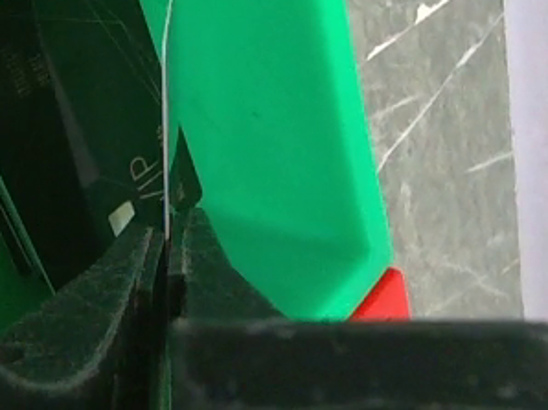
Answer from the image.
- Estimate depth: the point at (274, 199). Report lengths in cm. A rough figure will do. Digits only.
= 20
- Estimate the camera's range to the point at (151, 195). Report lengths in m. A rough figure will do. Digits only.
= 0.20
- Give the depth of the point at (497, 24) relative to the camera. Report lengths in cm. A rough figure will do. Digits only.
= 42
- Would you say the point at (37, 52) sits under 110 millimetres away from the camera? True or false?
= false
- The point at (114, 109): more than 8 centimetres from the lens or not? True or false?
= true
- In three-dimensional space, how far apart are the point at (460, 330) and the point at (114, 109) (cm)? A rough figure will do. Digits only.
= 16
